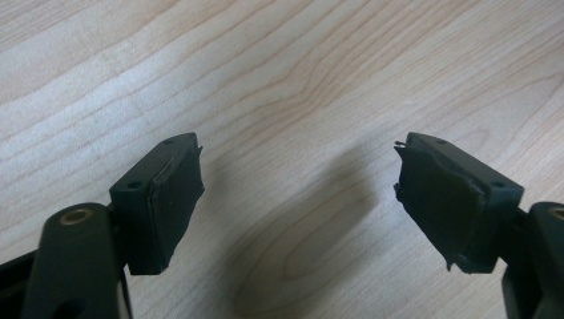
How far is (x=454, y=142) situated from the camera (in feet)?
0.394

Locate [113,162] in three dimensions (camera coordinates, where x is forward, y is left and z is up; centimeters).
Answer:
(10.7, 6.2, -0.1)

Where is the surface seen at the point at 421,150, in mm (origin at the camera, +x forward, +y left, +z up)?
(89, -44, 2)

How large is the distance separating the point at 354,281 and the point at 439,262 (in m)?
0.035

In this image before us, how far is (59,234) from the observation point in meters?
0.061

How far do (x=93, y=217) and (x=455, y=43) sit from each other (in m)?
0.150

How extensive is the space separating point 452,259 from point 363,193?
0.041 metres

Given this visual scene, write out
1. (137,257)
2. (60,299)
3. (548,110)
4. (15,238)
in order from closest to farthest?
(60,299)
(137,257)
(15,238)
(548,110)

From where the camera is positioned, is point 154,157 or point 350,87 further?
point 350,87

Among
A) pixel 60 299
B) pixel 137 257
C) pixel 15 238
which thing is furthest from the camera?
pixel 15 238

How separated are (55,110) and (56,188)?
0.029 m

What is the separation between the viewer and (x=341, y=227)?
111 mm

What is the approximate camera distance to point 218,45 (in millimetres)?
116

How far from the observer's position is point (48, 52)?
11.0cm

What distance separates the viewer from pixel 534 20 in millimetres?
132

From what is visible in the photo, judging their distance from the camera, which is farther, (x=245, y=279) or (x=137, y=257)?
(x=245, y=279)

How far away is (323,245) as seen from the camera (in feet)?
0.359

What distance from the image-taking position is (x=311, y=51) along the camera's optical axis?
0.120m

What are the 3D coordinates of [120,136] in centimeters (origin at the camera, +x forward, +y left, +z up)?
(10.8, 6.0, 0.9)

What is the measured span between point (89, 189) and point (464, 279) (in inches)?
5.79

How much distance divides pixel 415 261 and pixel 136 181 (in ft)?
0.339

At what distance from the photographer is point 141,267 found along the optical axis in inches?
2.89
